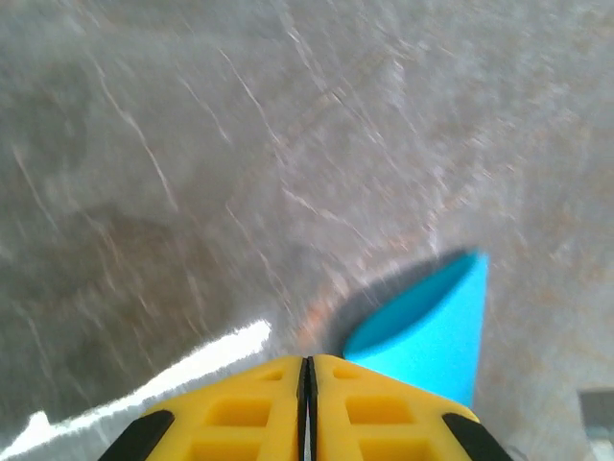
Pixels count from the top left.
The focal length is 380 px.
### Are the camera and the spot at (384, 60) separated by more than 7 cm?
Yes.

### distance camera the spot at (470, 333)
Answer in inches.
6.6 in.

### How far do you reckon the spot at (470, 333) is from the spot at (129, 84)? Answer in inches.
6.4 in.

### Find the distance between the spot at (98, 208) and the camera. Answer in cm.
7.6 cm.

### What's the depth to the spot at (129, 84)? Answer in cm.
7.4 cm.

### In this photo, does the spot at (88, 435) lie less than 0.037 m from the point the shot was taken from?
No.

